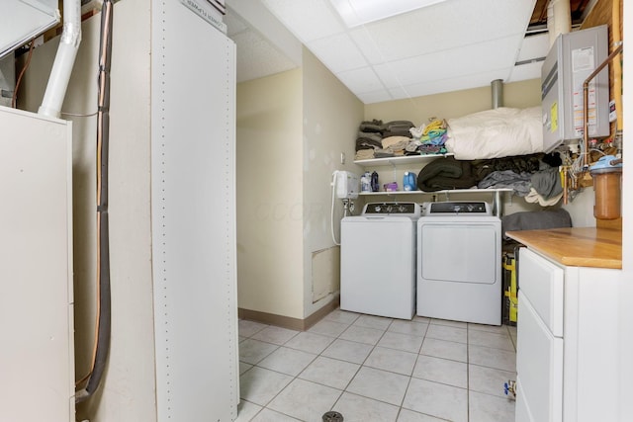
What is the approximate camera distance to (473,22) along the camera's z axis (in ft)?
7.25

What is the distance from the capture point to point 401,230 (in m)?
2.86

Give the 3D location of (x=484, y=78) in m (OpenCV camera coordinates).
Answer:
(1.89, -1.49, 3.19)

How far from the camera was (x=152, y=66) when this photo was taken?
1123 millimetres

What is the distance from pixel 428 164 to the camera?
3.28 metres

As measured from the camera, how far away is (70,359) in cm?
126

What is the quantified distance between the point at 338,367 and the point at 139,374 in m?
1.29

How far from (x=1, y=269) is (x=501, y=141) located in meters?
3.62

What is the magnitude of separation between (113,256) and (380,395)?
163 centimetres

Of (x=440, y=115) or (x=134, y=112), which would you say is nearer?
(x=134, y=112)

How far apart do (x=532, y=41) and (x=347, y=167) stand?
2068 mm

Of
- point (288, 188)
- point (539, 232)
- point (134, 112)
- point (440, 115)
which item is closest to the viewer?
point (134, 112)

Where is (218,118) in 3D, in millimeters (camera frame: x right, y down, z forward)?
(-489, -462, 1408)

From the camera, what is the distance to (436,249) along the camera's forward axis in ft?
9.37

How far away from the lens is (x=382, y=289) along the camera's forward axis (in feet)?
9.61

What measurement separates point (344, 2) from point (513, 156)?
89.4 inches

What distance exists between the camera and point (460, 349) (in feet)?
7.36

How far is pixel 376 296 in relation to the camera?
9.69ft

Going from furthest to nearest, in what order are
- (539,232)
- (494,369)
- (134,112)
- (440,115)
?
(440,115) > (494,369) > (539,232) > (134,112)

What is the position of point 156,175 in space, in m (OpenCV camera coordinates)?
(-0.64, -0.14, 1.14)

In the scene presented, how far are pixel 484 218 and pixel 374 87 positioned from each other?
196 cm

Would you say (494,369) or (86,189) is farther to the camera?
(494,369)

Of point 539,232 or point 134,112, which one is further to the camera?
point 539,232
